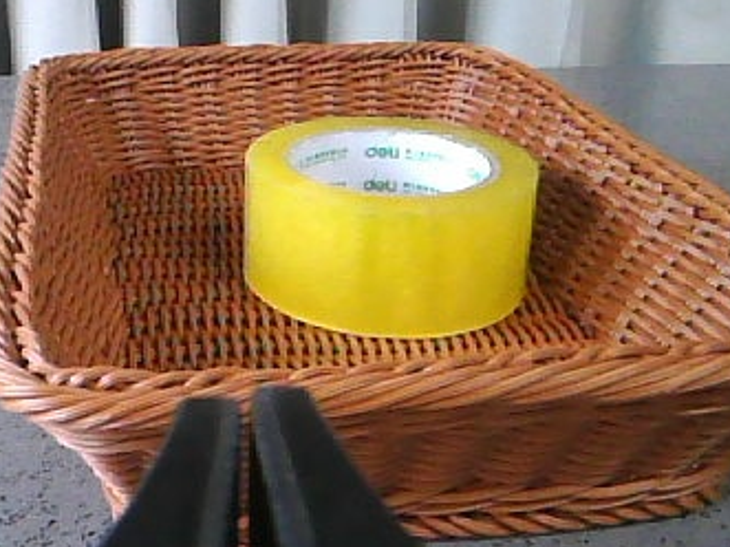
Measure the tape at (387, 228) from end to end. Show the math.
Actual size: about 10.4 cm
Edge pixels: (245, 227), (530, 227)
Size in pixels = 530 - 245 = 285 px
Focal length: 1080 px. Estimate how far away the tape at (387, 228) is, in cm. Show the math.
Depth = focal length * actual size / size in pixels = 1080 * 10.4 / 285 = 39.4 cm
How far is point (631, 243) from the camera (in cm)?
39.1
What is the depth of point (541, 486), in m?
0.296
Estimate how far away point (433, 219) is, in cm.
36.5
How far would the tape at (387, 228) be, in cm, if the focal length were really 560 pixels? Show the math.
Depth = focal length * actual size / size in pixels = 560 * 10.4 / 285 = 20.4 cm
